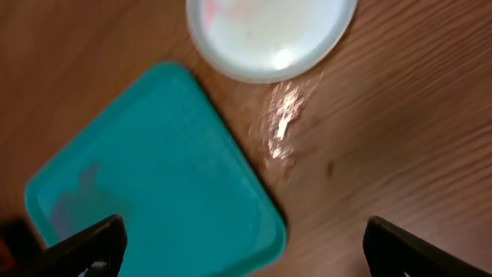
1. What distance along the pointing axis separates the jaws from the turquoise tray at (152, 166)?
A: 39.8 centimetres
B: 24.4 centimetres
B
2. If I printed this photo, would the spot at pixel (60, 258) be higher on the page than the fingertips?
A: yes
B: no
B
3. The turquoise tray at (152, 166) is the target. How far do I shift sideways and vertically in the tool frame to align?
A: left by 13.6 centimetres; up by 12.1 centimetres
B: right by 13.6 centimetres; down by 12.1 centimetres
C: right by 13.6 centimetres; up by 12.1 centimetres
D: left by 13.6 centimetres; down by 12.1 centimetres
D
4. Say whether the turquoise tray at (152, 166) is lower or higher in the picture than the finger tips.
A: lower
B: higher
B
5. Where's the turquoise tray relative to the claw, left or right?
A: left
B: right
A
